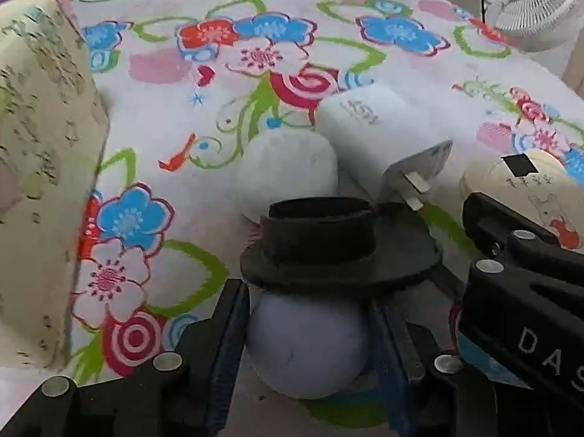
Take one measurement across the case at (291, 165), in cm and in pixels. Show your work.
Real span ≈ 4.7 cm
Edges: (237, 186), (333, 150)
Span in pixels = √((333 − 237)² + (186 − 150)²) = 103 px
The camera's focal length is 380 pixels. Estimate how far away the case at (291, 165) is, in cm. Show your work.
Depth = focal length × real span ÷ span in pixels = 380 × 4.7 ÷ 103 = 17.3 cm
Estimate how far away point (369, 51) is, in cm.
28.0
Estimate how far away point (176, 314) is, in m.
0.139
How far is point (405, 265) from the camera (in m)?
0.116
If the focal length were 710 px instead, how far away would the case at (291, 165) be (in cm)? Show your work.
Depth = focal length × real span ÷ span in pixels = 710 × 4.7 ÷ 103 = 32.4 cm
